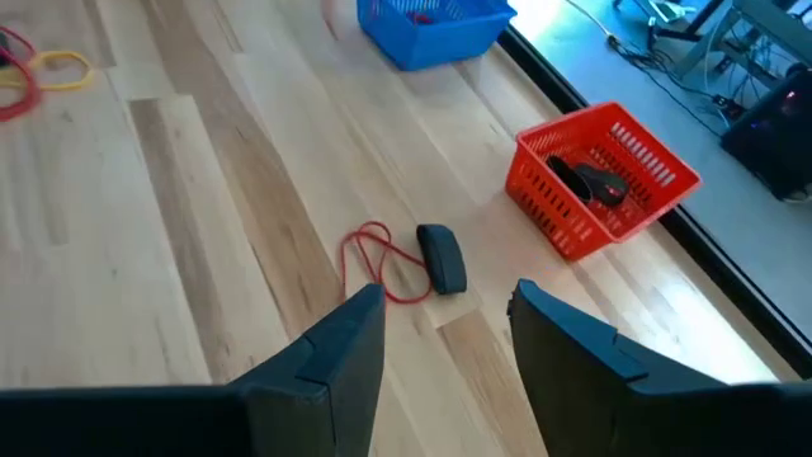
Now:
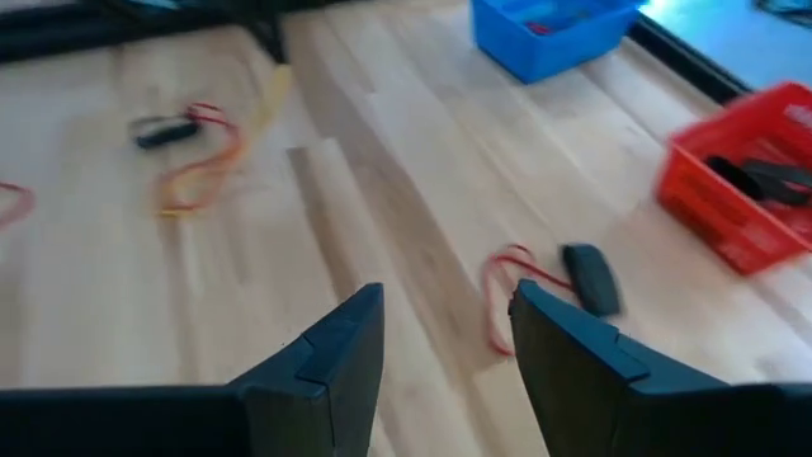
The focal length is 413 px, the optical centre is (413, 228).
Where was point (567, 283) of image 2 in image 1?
[421, 261]
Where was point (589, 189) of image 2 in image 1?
[449, 176]
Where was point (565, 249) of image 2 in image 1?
[420, 229]
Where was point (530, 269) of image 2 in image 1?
[388, 246]
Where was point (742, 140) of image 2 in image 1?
[578, 147]
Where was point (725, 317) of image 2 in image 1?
hidden
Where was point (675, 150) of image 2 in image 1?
[522, 147]
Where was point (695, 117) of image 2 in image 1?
[544, 122]
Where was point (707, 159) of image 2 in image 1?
[548, 159]
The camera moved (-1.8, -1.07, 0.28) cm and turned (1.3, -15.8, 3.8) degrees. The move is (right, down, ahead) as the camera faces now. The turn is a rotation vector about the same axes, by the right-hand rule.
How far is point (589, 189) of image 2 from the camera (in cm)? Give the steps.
Same point in image 1: (449, 176)
Lens distortion: small
Without the rotation = (449, 176) rotated by (-1.3, 15.8, -3.8) degrees = (566, 176)
Disparity in x = 566 - 589 = -23 px
Pixels from centre = 566 - 413 = 153 px
Depth = (focal length × move right - pixels from centre × move ahead) / disparity = (413 × (-1.8) - 153 × 0.28) / (-23) = (-743.4 - 42.84) / (-23) = -786.24 / (-23) = 34.2 cm
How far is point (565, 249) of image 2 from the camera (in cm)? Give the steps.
Same point in image 1: (420, 229)
Lens distortion: small
Without the rotation = (420, 229) rotated by (-1.3, 15.8, -3.8) degrees = (538, 234)
Disparity in x = 538 - 565 = -27 px
Pixels from centre = 538 - 413 = 125 px
Depth = (focal length × move right - pixels from centre × move ahead) / disparity = (413 × (-1.8) - 125 × 0.28) / (-27) = (-743.4 - 35) / (-27) = -778.4 / (-27) = 28.8 cm
